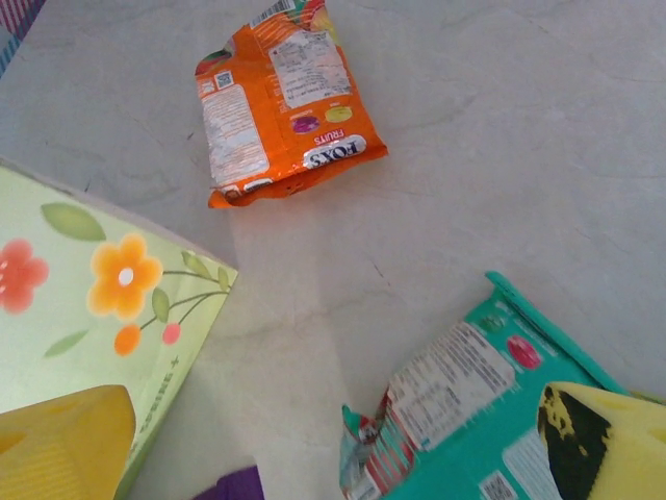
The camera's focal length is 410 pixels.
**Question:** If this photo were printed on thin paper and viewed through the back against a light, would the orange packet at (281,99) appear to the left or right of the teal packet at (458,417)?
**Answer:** Right.

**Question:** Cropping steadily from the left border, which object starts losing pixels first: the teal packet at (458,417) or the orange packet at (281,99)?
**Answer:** The orange packet.

